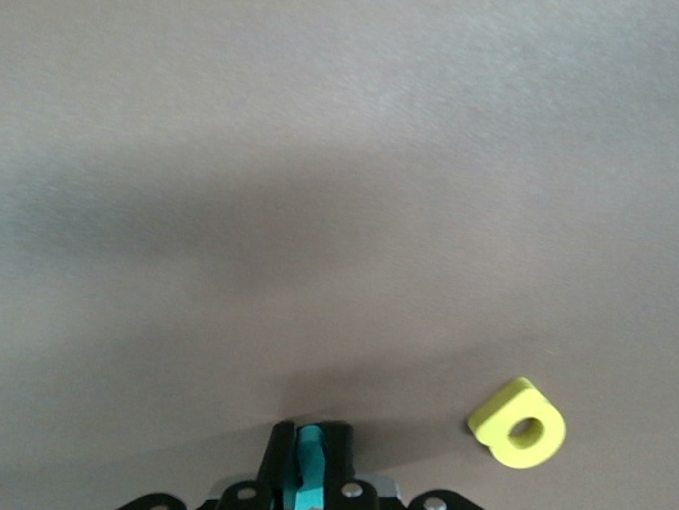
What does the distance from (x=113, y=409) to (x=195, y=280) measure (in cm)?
5.0

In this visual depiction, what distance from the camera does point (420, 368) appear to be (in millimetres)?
156

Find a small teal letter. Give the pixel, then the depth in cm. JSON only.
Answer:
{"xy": [307, 470], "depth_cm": 14.7}

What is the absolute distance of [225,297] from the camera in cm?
14.8

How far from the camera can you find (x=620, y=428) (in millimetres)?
164

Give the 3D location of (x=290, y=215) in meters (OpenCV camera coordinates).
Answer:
(-0.014, -0.011, 0.143)

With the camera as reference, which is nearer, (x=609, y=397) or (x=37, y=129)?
(x=37, y=129)

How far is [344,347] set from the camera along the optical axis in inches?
6.01

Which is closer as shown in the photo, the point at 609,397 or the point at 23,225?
the point at 23,225

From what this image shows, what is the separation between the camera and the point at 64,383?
0.151 metres

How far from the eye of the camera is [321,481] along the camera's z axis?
144 mm

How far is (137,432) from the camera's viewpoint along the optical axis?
15.6 cm

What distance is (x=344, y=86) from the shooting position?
0.447 feet

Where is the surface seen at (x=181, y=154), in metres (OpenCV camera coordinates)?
(-0.044, -0.028, 0.138)

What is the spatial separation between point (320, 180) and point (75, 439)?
112 mm

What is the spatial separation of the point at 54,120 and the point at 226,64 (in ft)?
0.160

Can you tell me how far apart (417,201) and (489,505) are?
0.356 ft
